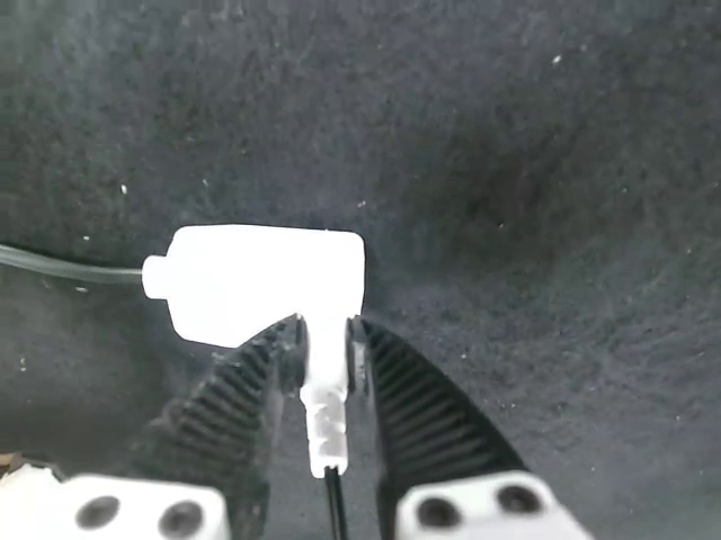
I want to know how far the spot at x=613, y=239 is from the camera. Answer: It's about 13.7 cm away.
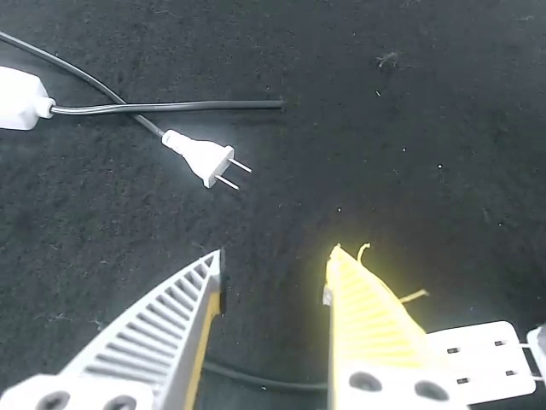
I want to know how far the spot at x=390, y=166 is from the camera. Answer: It's about 23.7 cm away.
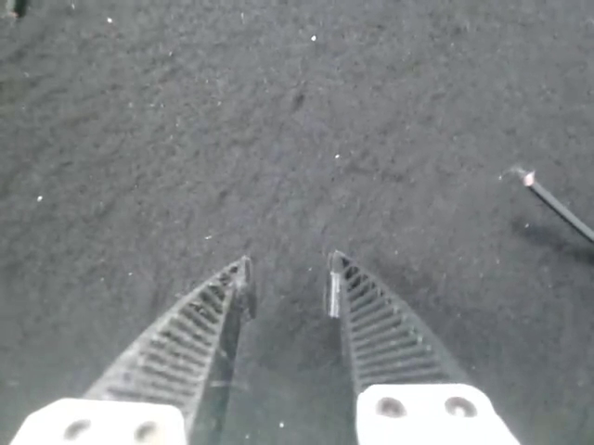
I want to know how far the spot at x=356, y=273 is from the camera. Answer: It's about 12.1 cm away.
